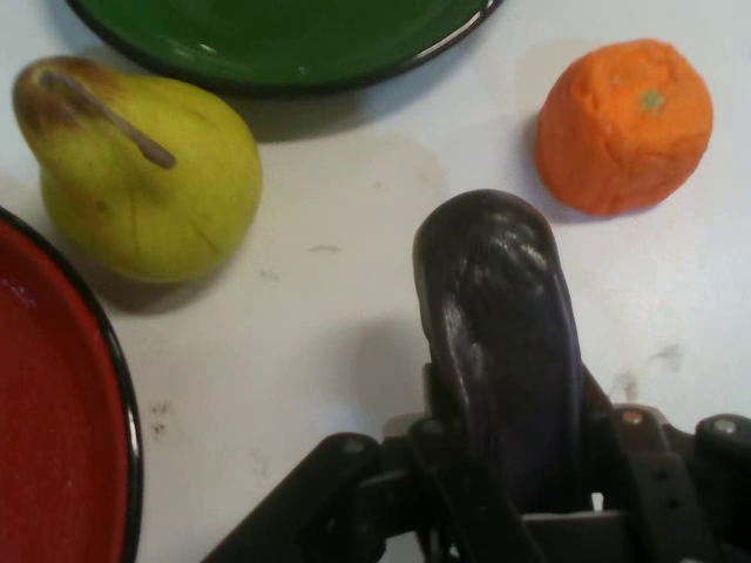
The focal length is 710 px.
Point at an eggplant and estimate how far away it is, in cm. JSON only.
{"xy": [503, 339], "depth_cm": 15.9}
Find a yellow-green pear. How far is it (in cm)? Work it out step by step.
Location: (146, 175)
Opposite edges: (30, 150), (258, 205)
Apparent size = sqrt((258 - 30)**2 + (205 - 150)**2) = 235 px
Physical size ~ 7.6 cm
Depth = focal length * physical size / apparent size = 710 * 7.6 / 235 = 23.0 cm
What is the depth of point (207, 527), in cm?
25.8
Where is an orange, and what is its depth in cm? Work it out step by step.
Location: (626, 127)
Opposite edges: (564, 71), (680, 187)
Apparent size = sqrt((680 - 564)**2 + (187 - 71)**2) = 164 px
Physical size ~ 6.2 cm
Depth = focal length * physical size / apparent size = 710 * 6.2 / 164 = 26.8 cm
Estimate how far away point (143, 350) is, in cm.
27.6
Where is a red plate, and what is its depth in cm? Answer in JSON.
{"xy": [58, 411], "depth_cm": 26.6}
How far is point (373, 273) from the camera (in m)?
0.284
